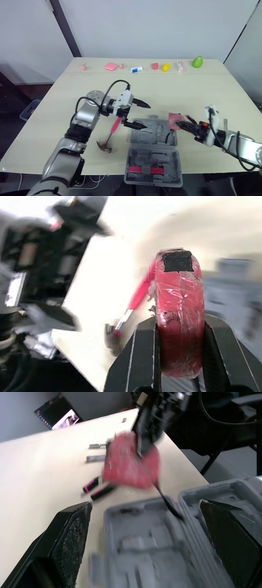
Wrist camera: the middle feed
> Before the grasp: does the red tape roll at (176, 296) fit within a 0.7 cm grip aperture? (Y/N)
N
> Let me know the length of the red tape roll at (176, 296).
It's 5 cm long.
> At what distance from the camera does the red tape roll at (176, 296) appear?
8 cm, roughly.
